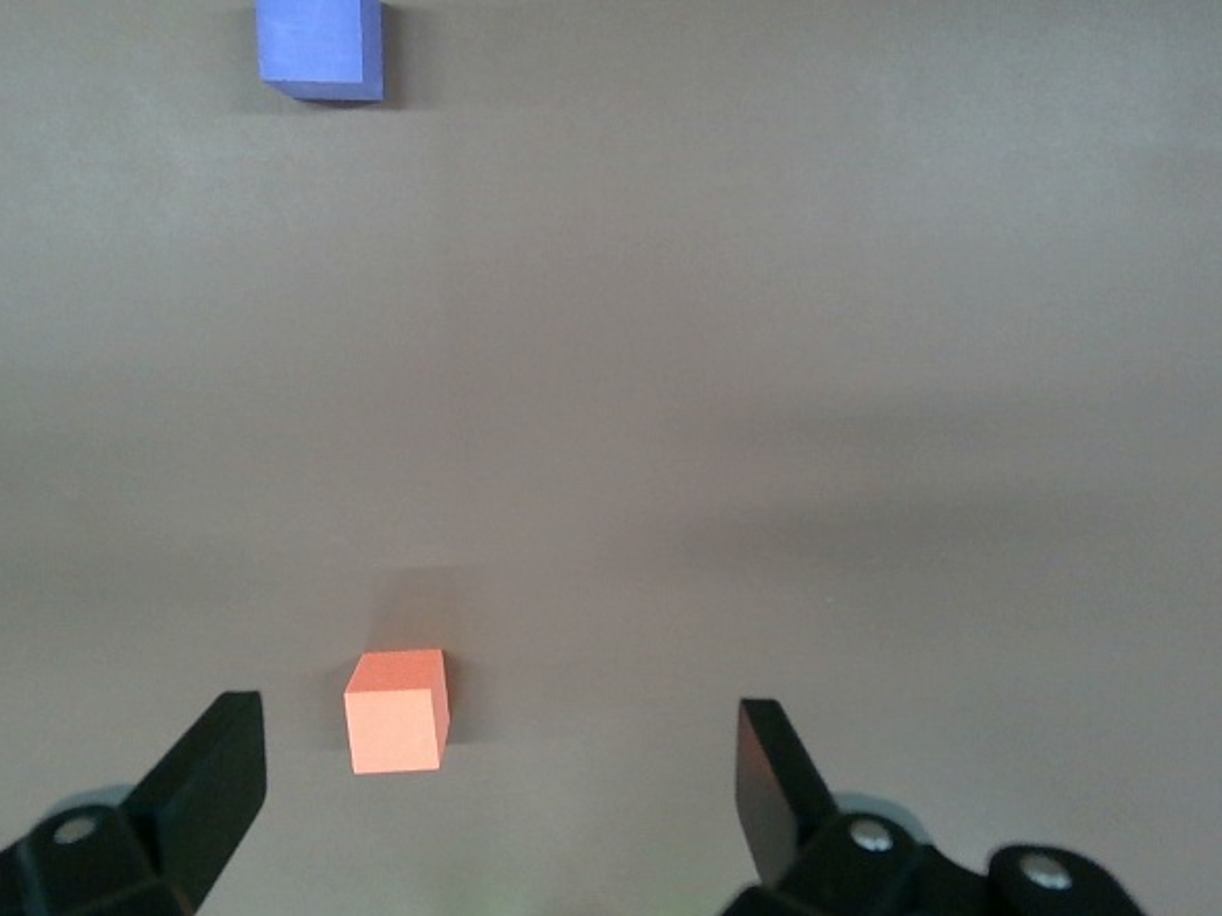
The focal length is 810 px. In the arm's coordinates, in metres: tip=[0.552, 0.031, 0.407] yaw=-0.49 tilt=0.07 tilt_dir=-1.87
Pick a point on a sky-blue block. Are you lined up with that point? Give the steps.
Sky-blue block: pixel (317, 15)
Going straight down, the gripper lands at: (531, 397)
Offset right in the image ≈ -0.116 m
Offset up in the image ≈ 0.232 m
Image right, in the arm's axes = (cos(yaw), sin(yaw)) = (cos(-0.49), sin(-0.49)) = (0.882, -0.471)
Image up, in the arm's axes = (-sin(yaw), cos(yaw)) = (0.471, 0.882)
Move = offset right × image right + offset up × image up = -0.116 × (0.882, -0.471) + 0.232 × (0.471, 0.882) = (0.007, 0.259) m
New position = tip + move = (0.552, 0.031) + (0.007, 0.259) = (0.559, 0.290) m
Length of the move = √(0.007² + 0.259²) = 0.259 m
Lined up (within 0.02 m)? 0.259 ≥ 0.02, so no
